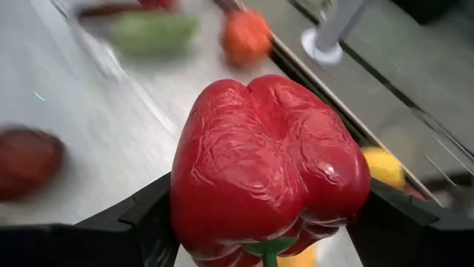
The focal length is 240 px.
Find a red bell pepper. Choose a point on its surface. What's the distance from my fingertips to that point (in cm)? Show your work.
Where the fingertips would meet: pixel (262, 176), depth ≈ 10.9 cm
Red bell pepper: pixel (270, 167), depth ≈ 6.7 cm
Forward = object depth − fingertip depth = 6.7 − 10.9 = -4.2 cm
Right of the fingertips ≈ -0.2 cm
Down from the fingertips ≈ -1.0 cm
Straight-line distance = √(forward² + right² + down²) = √((-4.2)² + (-0.2)² + (-1.0)²) = 4.3 cm
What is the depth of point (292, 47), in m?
0.397
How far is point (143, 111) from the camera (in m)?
0.323
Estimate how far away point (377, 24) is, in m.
1.964
